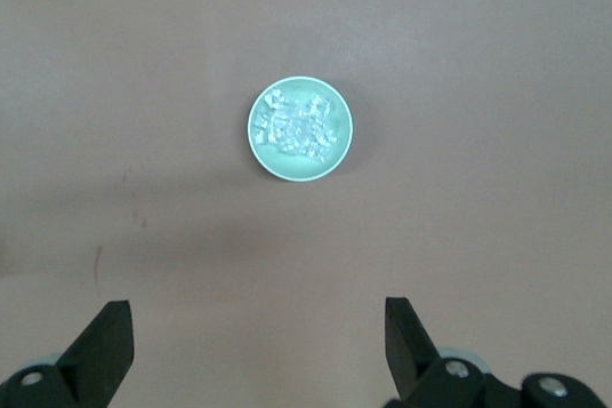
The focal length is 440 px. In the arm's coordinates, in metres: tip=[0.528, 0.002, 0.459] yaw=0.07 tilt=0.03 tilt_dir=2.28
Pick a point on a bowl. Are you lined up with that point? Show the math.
Bowl: at (291, 167)
Where the gripper would land: (282, 161)
Gap right in the picture ≈ 0.012 m
Gap up in the picture ≈ -0.008 m
Picture right, in the arm's axes = (cos(yaw), sin(yaw)) = (cos(0.07), sin(0.07)) = (0.998, 0.070)
Picture up, in the arm's axes = (-sin(yaw), cos(yaw)) = (-0.070, 0.998)
Move = gap right × picture right + gap up × picture up = 0.012 × (0.998, 0.070) + (-0.008) × (-0.070, 0.998) = (0.013, -0.007) m
New position = tip + move = (0.528, 0.002) + (0.013, -0.007) = (0.541, -0.005) m
Length of the move = √(0.013² + (-0.007)²) = 0.015 m
Lined up (within 0.02 m)? 0.015 < 0.02, so yes
